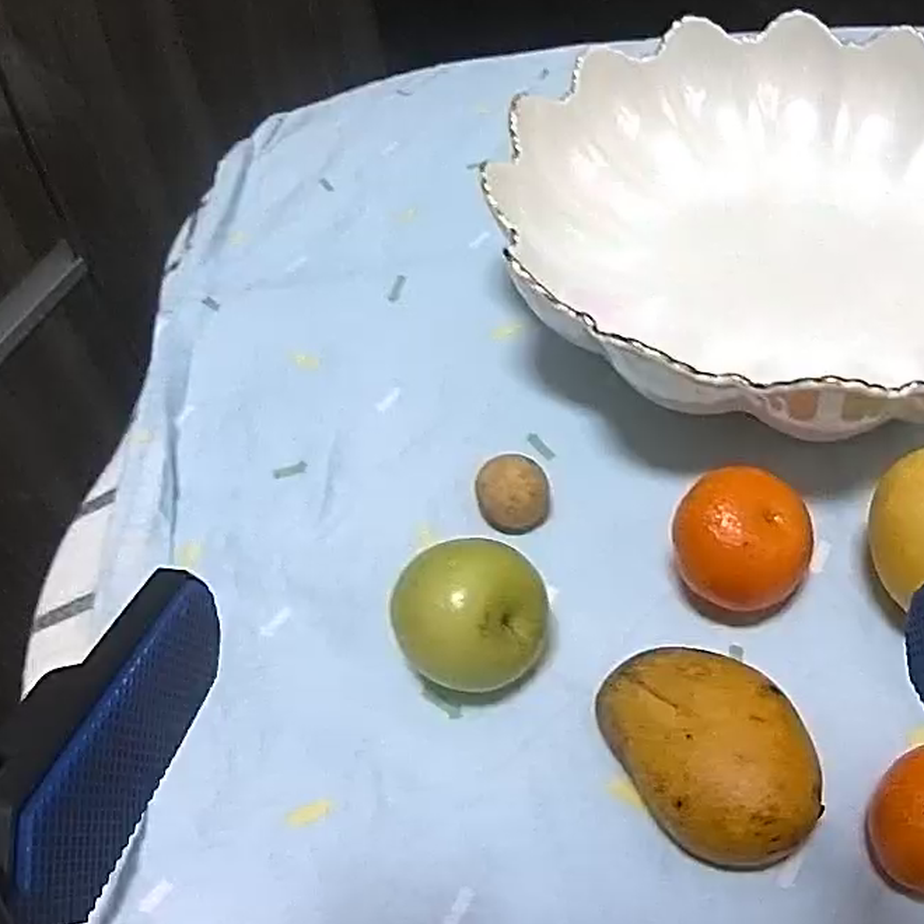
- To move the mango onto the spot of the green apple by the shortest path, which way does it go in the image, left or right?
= left
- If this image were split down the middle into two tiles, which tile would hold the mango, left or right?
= right
